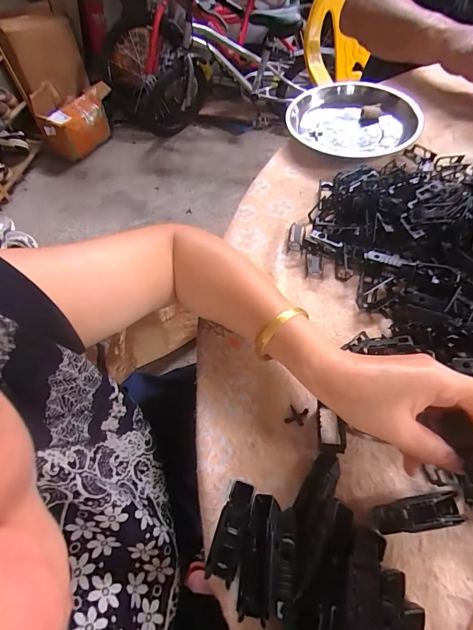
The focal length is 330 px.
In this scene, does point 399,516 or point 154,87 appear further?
point 154,87

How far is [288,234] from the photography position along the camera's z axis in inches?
15.47

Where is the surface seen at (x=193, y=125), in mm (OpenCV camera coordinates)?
(-226, -988, 1712)

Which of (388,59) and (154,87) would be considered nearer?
(388,59)

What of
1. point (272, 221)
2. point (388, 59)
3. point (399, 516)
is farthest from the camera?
point (388, 59)

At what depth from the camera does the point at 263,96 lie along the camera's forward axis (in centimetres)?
157.5

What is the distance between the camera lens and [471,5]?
26.13 inches

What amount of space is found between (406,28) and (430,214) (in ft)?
1.319

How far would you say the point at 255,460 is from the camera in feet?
0.931

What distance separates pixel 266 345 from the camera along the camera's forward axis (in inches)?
10.64

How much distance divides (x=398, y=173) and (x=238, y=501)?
0.377 m

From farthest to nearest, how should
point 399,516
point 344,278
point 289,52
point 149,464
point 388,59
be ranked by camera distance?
point 289,52
point 388,59
point 344,278
point 149,464
point 399,516

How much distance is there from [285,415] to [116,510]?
0.156 m

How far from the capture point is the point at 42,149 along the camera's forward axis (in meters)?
1.552

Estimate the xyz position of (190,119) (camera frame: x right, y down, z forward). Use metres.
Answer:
(-0.233, -0.987, 1.659)

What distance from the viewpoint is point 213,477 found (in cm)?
27.8

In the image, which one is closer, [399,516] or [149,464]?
[399,516]

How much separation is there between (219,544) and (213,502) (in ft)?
0.099

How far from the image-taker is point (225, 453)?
0.943 feet

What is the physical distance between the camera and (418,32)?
1.743 feet

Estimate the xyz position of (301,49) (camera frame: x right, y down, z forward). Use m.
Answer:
(0.290, -1.185, 1.469)

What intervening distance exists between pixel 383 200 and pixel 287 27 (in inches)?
51.70

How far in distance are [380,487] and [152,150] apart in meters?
1.759
